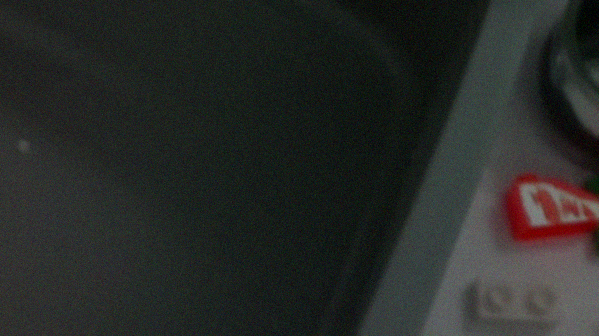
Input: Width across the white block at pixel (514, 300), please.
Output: roughly 0.015 meters
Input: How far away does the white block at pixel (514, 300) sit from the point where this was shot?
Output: The camera is 0.329 meters from the white block at pixel (514, 300).
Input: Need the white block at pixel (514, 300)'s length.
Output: I make the white block at pixel (514, 300) about 0.031 meters.
